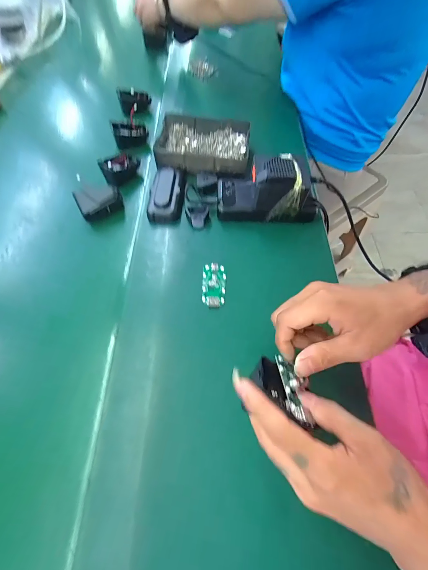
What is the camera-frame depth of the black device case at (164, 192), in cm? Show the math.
Edge pixels: (170, 167), (161, 224)
Physical size across the line of sight ≈ 9.3 cm
Size in pixels = √((170 − 161)² + (224 − 167)²) = 58 px
Focal length ≈ 270 px
Depth = focal length × physical size ÷ size in pixels = 270 × 9.3 ÷ 58 = 43.3 cm
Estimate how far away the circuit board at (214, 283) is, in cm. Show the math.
Edge pixels: (214, 263), (213, 308)
Physical size across the line of sight ≈ 6.3 cm
Size in pixels = √((214 − 213)² + (308 − 263)²) = 45 px
Depth = focal length × physical size ÷ size in pixels = 270 × 6.3 ÷ 45 = 37.8 cm
